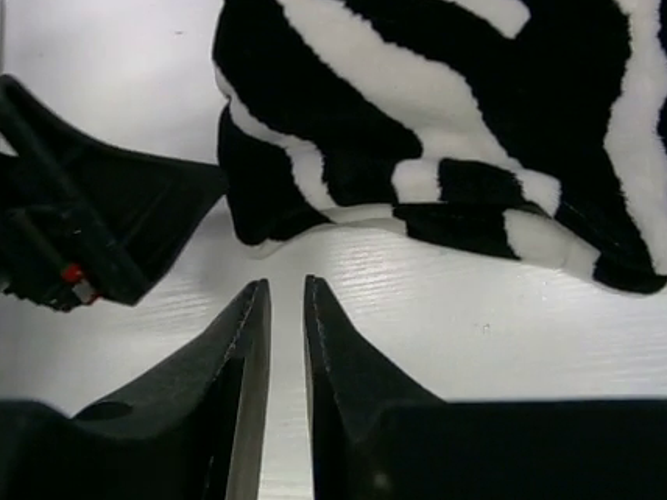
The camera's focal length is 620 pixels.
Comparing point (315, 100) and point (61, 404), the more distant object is point (61, 404).
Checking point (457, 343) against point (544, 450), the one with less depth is point (544, 450).
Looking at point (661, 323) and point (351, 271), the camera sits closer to point (661, 323).
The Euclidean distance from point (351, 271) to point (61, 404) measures 0.214 m.
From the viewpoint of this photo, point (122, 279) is 0.250 m away.
